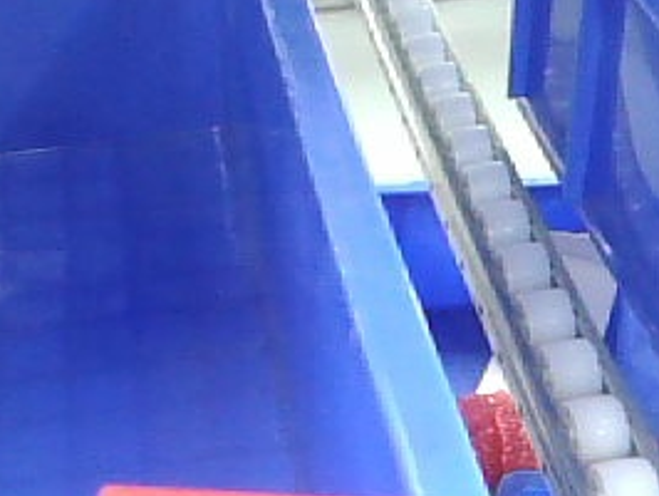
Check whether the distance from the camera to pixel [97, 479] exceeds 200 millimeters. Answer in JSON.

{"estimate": true}

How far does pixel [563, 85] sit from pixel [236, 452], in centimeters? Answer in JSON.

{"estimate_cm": 26.9}

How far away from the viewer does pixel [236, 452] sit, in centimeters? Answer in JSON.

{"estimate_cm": 49.2}

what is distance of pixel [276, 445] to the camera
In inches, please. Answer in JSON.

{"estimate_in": 19.4}

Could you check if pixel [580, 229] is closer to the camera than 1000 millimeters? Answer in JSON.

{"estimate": true}

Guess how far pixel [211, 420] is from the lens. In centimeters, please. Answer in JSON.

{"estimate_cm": 50.8}

